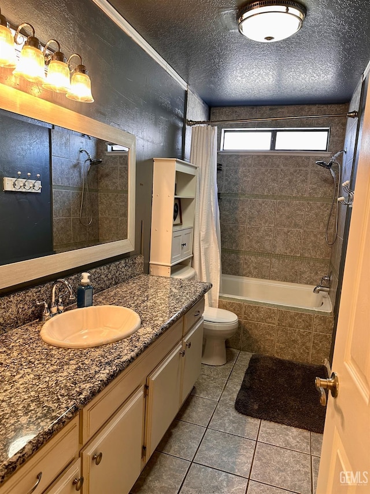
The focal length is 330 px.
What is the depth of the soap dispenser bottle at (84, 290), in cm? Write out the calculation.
Endpoints: (84, 272), (84, 307)
Real size: about 18.1 cm
Size in the image = 307 - 272 = 35 px
Distance from the camera = focal length * real size / size in the image = 330 * 18.1 / 35 = 170.7 cm
